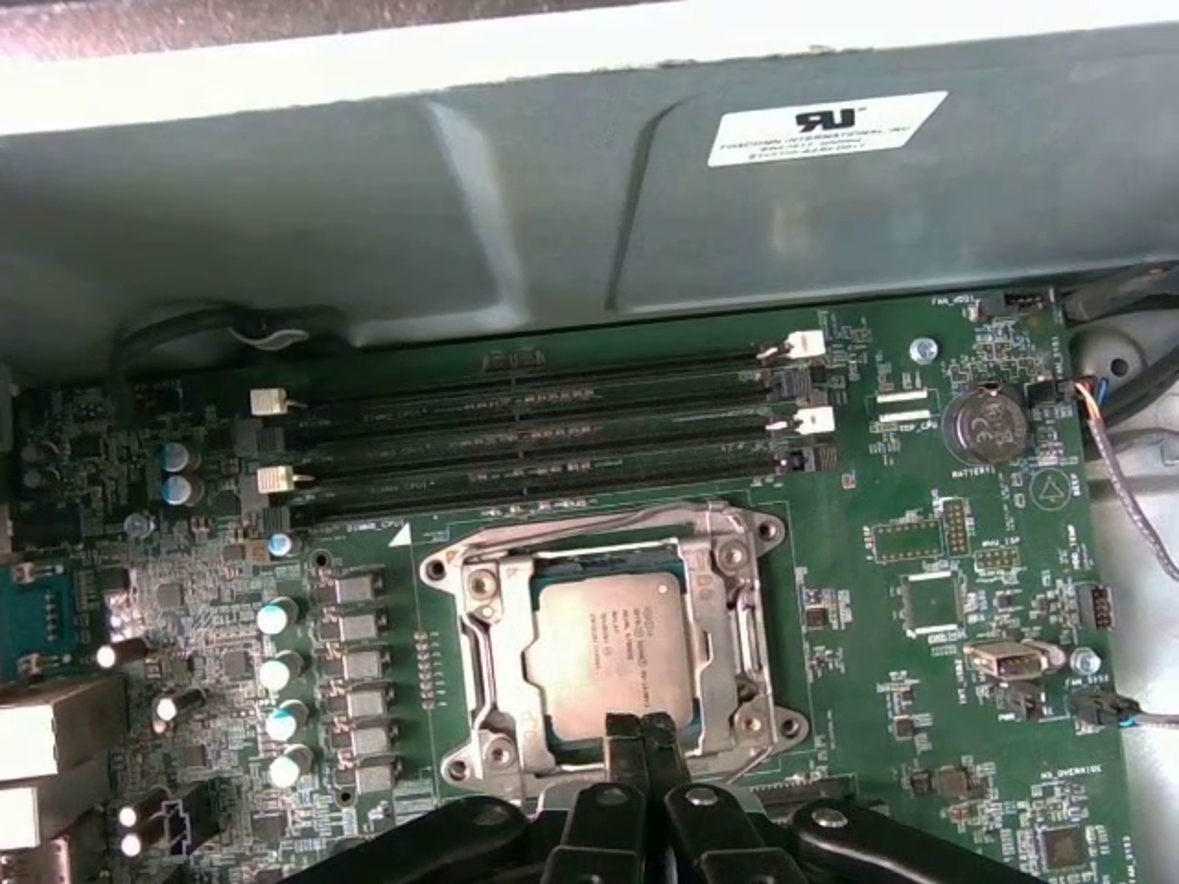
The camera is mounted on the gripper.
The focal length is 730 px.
[request] What is the distance between the camera and the cpu cover, in cm? No need to be exact.
[reply] 20 centimetres
[request] Does the coin battery have a width larger than 1 centimetre? Write 1 for yes and 0 for no.
[reply] 1
[request] Determine the distance from the coin battery near column 980, row 424 to the cpu cover near column 735, row 645. Measure in cm. No need to be exact.
[reply] 9 centimetres
